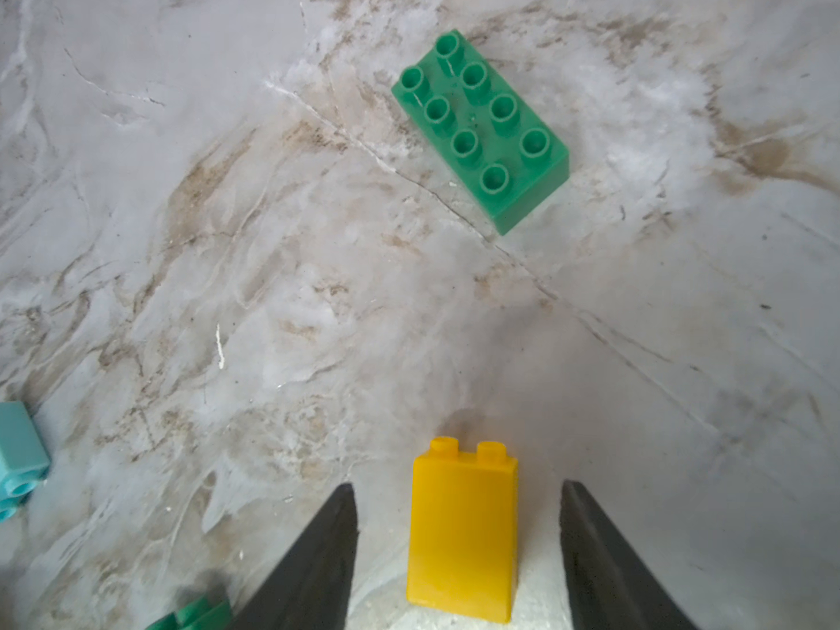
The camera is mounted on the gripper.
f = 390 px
<question>If a robot mixed up left and right and fetched what it thought was the left one of the tall yellow plastic brick near [462, 560] and the light-blue brick near [9, 466] in this image, which would it bring, the light-blue brick near [9, 466] or the tall yellow plastic brick near [462, 560]?</question>
<answer>The tall yellow plastic brick.</answer>
<question>If a robot mixed up left and right and fetched what it thought was the left one of the tall yellow plastic brick near [462, 560] and the light-blue brick near [9, 466] in this image, which would it bring, the light-blue brick near [9, 466] or the tall yellow plastic brick near [462, 560]?</question>
<answer>The tall yellow plastic brick.</answer>
<question>Dragging both straight at the camera, does the tall yellow plastic brick near [462, 560] reach it before the light-blue brick near [9, 466]?</question>
<answer>Yes.</answer>
